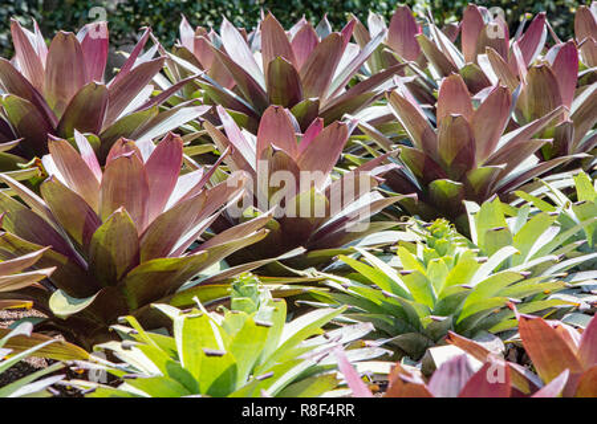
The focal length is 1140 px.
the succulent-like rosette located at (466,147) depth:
406.8 centimeters
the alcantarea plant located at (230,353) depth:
269.9 centimeters
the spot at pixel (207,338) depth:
274.2 centimeters
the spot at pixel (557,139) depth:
454.6 centimeters
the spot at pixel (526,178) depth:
421.6 centimeters
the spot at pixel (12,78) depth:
416.9 centimeters
